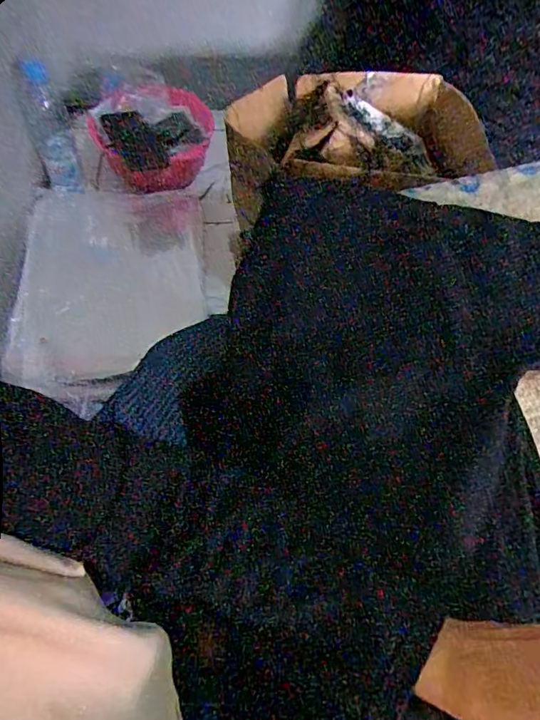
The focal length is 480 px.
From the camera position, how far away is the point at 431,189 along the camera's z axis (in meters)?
0.52

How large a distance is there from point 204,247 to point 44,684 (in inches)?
27.96

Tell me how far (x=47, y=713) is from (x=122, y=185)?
0.78 m

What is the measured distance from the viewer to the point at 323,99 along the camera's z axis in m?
0.64

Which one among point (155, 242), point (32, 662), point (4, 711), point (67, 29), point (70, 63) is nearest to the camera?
point (4, 711)

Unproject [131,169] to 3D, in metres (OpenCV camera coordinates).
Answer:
(-0.237, -0.327, 0.822)

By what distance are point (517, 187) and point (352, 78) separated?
0.31 metres

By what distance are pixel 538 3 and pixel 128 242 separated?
0.70m

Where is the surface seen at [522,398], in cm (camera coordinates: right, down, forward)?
(21.4, 3.3, 40.7)

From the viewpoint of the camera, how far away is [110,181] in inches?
33.29

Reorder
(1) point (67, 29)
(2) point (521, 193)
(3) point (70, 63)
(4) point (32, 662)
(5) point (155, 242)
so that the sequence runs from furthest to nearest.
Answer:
(5) point (155, 242) → (3) point (70, 63) → (1) point (67, 29) → (2) point (521, 193) → (4) point (32, 662)

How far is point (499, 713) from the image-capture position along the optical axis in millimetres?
273

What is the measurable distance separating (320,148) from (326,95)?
8.2cm

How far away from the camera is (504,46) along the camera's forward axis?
635 millimetres

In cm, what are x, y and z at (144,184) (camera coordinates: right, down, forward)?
(-21.9, -30.5, 83.7)

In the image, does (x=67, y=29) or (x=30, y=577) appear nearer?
(x=30, y=577)

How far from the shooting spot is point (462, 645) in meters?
0.29

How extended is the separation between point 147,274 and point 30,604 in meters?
0.72

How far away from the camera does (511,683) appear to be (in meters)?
0.27

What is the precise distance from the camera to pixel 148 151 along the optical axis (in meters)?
0.79

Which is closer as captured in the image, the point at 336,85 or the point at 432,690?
the point at 432,690

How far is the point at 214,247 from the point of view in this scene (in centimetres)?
86.1
